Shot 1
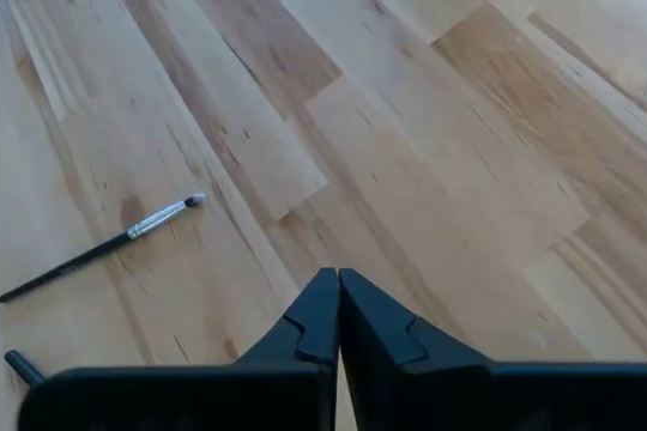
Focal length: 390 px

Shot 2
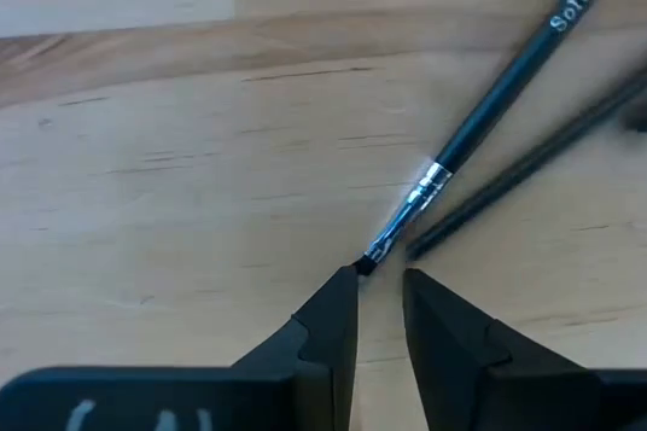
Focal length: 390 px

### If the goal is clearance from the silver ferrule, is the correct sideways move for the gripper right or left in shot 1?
right

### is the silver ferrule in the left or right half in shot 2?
right

